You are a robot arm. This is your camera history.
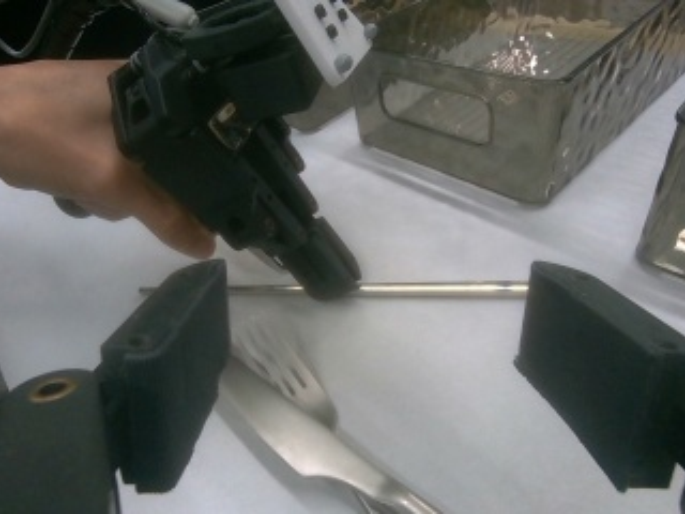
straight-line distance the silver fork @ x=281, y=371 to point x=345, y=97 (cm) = 25.4
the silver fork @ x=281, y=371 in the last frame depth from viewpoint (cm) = 21.9
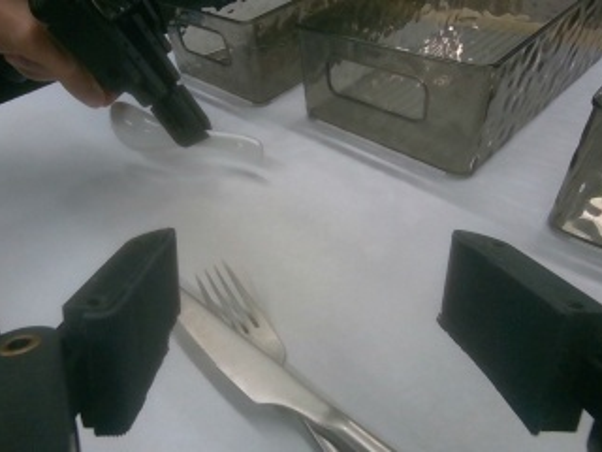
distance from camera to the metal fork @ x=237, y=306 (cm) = 22.4
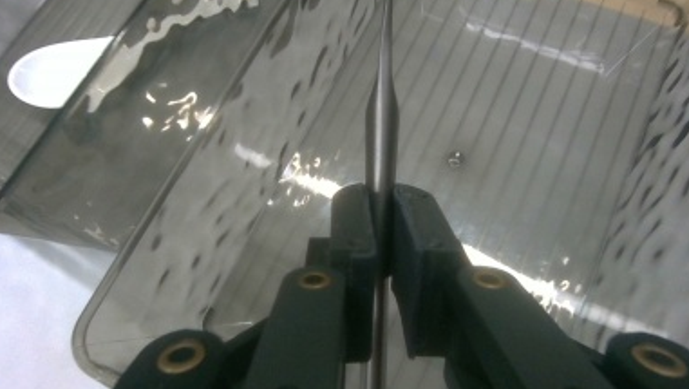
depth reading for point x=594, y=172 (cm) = 18.3
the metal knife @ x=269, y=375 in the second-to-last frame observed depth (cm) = 18.2
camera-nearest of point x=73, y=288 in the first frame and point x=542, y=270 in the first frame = point x=542, y=270 in the first frame
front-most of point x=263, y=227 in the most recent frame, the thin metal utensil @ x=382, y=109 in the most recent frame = thin metal utensil @ x=382, y=109 in the most recent frame
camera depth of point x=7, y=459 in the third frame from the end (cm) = 5.1
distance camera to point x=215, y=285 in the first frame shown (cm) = 8.9
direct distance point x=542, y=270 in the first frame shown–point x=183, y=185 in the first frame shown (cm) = 13.3
